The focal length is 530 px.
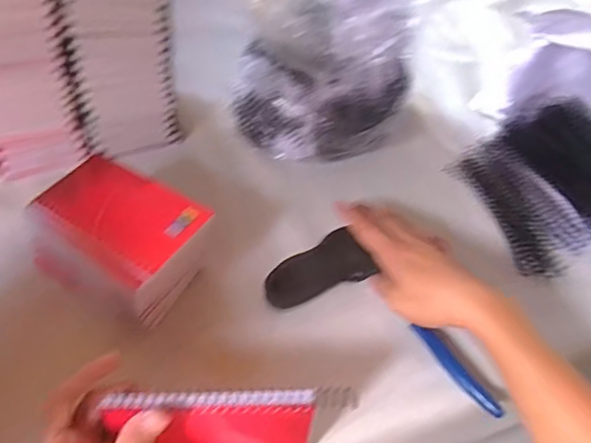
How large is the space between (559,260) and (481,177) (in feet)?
0.368

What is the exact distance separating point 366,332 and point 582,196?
0.278 meters

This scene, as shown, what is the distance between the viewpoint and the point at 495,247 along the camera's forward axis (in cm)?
52.0

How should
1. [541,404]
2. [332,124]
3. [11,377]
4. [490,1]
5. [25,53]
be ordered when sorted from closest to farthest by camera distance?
[541,404]
[11,377]
[25,53]
[332,124]
[490,1]

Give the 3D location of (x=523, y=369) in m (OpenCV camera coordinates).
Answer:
(0.150, 0.098, 0.370)

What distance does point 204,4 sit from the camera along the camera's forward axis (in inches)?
28.52

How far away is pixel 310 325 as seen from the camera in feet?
1.478

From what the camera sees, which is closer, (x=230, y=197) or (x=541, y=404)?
(x=541, y=404)

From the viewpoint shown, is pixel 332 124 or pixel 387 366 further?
pixel 332 124

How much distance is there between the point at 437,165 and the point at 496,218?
3.34 inches

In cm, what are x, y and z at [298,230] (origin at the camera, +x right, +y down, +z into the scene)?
(0.2, 0.9, 51.2)

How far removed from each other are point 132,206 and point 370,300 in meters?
0.214

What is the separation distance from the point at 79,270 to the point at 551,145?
0.499m

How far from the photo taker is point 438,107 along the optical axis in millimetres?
664

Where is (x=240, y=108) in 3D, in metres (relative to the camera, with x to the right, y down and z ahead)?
(-0.062, -0.126, 0.589)

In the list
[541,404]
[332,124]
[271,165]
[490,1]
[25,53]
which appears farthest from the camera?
[490,1]

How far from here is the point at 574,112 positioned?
0.603 metres

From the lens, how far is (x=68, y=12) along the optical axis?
0.434 meters

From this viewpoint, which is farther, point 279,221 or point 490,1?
point 490,1

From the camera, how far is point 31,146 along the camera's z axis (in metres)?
0.519

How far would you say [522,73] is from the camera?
1.944ft

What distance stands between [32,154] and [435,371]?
1.412ft

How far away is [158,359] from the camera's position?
1.371 feet
